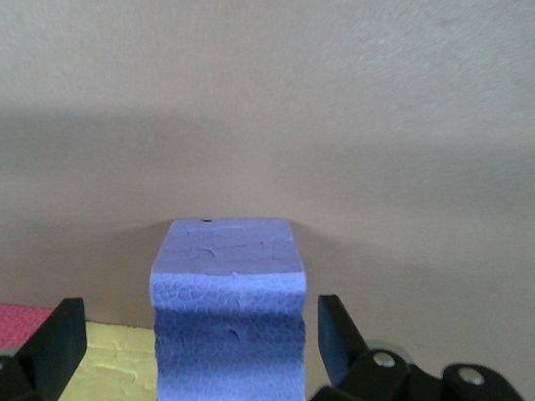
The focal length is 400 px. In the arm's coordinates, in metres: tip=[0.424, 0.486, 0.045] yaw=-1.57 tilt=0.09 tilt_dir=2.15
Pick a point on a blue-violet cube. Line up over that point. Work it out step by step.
Blue-violet cube: pixel (228, 303)
Where the gripper would land: (202, 301)
Offset right in the image ≈ 0.012 m
Offset up in the image ≈ 0.009 m
Image right, in the arm's axes = (cos(yaw), sin(yaw)) = (cos(-1.57), sin(-1.57)) = (0.001, -1.000)
Image up, in the arm's axes = (-sin(yaw), cos(yaw)) = (1.000, 0.001)
Move = offset right · image right + offset up · image up = 0.012 · (0.001, -1.000) + 0.009 · (1.000, 0.001) = (0.009, -0.012) m
New position = tip + move = (0.424, 0.486) + (0.009, -0.012) = (0.433, 0.474) m
Distance to move = √(0.009² + (-0.012)²) = 0.015 m
Lined up already (within 0.02 m)? 0.015 < 0.02, so yes
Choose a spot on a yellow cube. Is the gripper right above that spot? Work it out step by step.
Yellow cube: pixel (115, 371)
Where the gripper would land: (202, 301)
Offset right in the image ≈ -0.043 m
Offset up in the image ≈ -0.042 m
Image right, in the arm's axes = (cos(yaw), sin(yaw)) = (cos(-1.57), sin(-1.57)) = (0.001, -1.000)
Image up, in the arm's axes = (-sin(yaw), cos(yaw)) = (1.000, 0.001)
Move = offset right · image right + offset up · image up = -0.043 · (0.001, -1.000) + (-0.042) · (1.000, 0.001) = (-0.042, 0.043) m
New position = tip + move = (0.424, 0.486) + (-0.042, 0.043) = (0.382, 0.529) m
Distance to move = √((-0.042)² + 0.043²) = 0.060 m
Lined up (within 0.02 m)? 0.060 ≥ 0.02, so no
